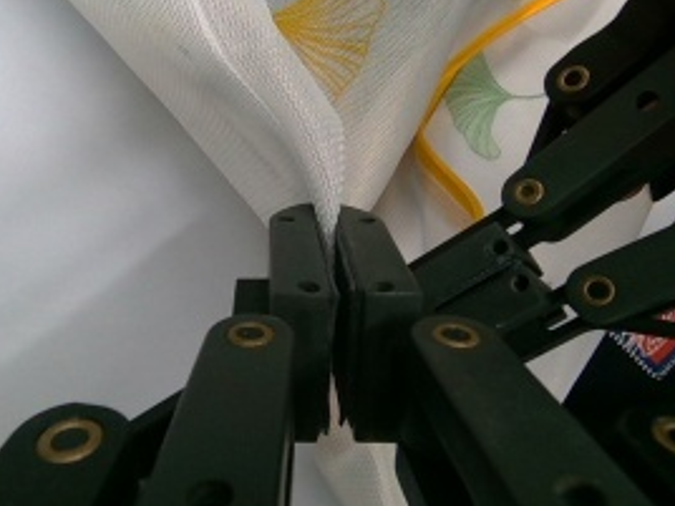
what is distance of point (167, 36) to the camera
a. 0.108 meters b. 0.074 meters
a
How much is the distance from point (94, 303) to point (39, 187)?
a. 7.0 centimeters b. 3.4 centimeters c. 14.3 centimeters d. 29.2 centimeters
b
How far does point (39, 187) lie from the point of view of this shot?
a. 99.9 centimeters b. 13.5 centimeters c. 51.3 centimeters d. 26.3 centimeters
b
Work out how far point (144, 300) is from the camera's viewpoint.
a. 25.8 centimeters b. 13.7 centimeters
b
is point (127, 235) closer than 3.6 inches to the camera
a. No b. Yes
a
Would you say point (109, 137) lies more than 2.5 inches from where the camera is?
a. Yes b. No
a
